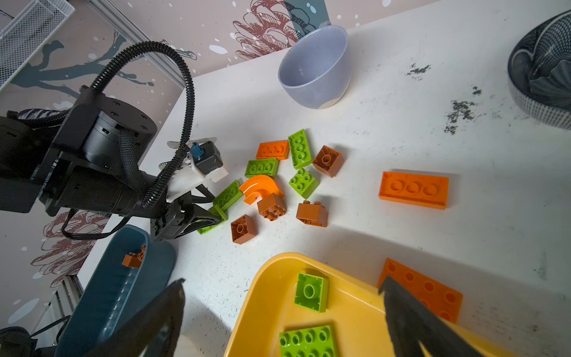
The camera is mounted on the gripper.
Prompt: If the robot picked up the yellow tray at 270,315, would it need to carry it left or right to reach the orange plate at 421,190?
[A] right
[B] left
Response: A

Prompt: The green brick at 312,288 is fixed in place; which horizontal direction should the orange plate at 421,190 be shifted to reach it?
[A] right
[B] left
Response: B

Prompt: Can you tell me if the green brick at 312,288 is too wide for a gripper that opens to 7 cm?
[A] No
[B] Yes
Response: A

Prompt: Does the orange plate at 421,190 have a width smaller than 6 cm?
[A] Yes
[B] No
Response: A

